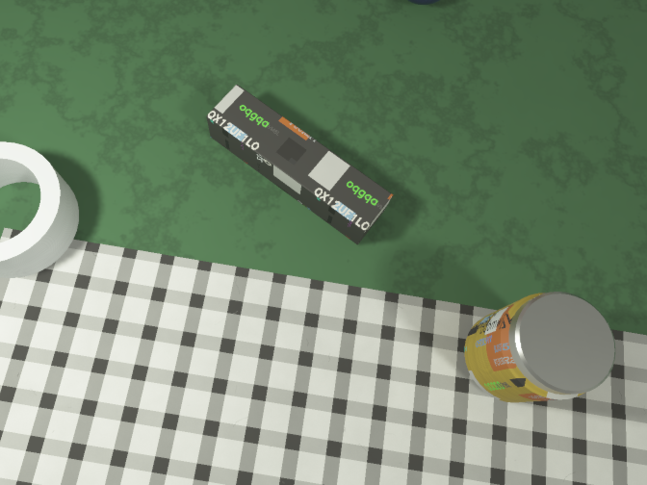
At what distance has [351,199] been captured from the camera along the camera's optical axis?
18.68 inches

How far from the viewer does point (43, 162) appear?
44.9 cm

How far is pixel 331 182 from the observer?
1.567 feet

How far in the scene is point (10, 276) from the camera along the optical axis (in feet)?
1.508

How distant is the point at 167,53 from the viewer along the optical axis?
54.8 centimetres

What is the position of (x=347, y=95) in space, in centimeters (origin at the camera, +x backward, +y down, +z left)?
(-55.3, -14.7, -2.3)

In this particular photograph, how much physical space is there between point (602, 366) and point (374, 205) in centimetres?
20.8

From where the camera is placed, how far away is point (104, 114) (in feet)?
1.710

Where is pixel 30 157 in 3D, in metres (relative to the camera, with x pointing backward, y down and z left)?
(-0.449, -0.072, 0.246)

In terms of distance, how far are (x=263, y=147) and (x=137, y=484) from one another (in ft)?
0.968

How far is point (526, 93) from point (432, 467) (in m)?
0.376

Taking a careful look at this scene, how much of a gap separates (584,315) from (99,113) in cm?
45.5

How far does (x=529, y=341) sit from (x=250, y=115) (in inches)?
11.58

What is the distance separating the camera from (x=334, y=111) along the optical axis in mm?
546

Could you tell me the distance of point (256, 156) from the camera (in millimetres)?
488

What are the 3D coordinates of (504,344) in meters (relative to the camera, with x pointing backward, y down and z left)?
(-0.403, 0.073, -0.130)

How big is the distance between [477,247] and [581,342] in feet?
0.478

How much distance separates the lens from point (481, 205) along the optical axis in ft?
1.738
